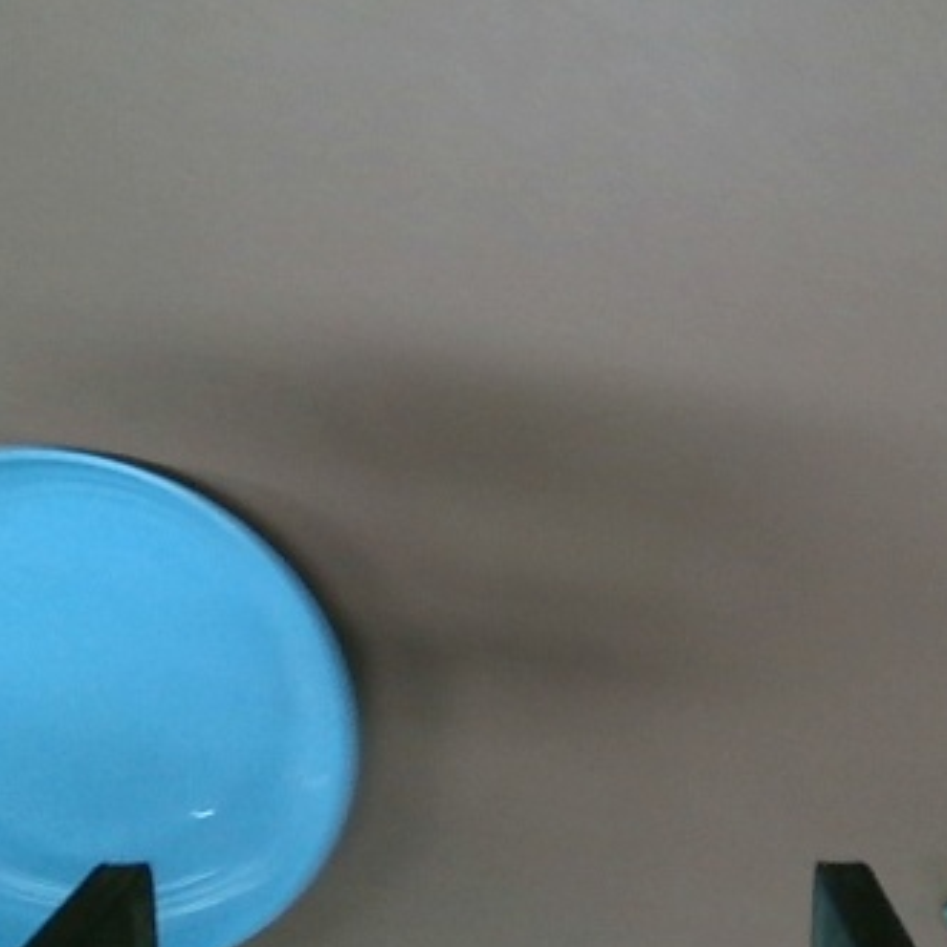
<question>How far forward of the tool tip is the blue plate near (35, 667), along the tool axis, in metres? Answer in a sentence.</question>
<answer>The blue plate near (35, 667) lies ahead of the gripper tips, along the gripper axis, by 0.226 metres.</answer>
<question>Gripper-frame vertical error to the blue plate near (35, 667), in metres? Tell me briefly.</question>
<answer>It's 0.029 metres down in the gripper's frame.</answer>
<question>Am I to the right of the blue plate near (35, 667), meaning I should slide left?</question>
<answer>Yes.</answer>
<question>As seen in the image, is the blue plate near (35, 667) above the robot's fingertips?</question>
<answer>Yes.</answer>
